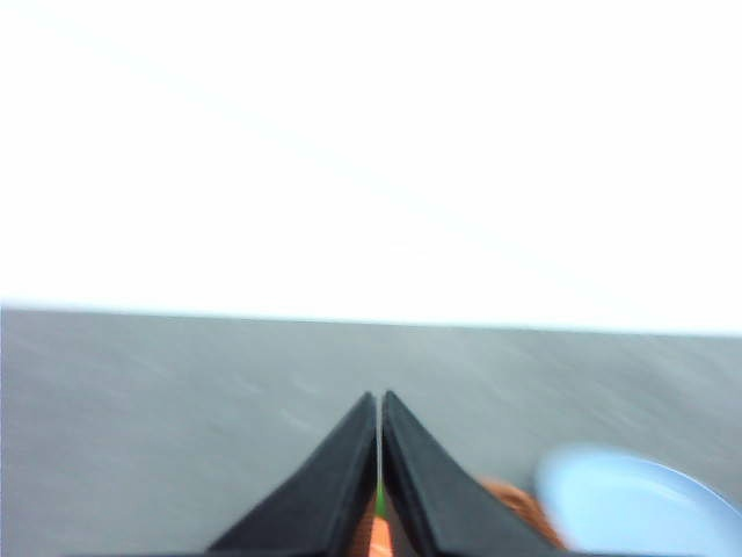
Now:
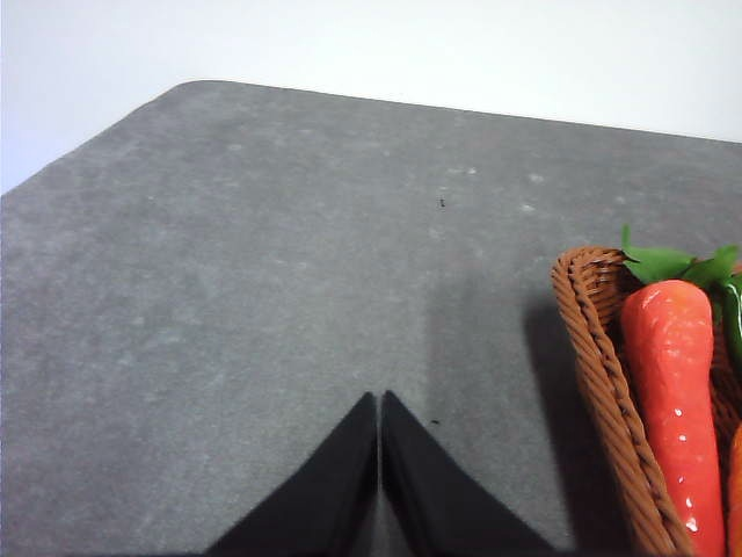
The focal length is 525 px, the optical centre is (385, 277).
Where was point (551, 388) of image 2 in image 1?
out of view
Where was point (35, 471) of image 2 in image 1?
out of view
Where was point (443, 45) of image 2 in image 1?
[207, 255]
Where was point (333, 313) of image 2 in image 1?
out of view
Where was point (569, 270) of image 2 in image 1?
hidden
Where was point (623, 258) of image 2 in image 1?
hidden
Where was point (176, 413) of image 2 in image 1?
out of view
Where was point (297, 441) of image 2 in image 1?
out of view
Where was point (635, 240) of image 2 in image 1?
hidden
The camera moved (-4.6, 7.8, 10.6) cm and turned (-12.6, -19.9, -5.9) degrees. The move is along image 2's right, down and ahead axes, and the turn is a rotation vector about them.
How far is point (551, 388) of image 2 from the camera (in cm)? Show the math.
Same point in image 1: out of view, so can't triangulate
Depth ~ 30.1 cm
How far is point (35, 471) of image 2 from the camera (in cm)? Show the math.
Same point in image 1: out of view, so can't triangulate
Depth ~ 22.8 cm
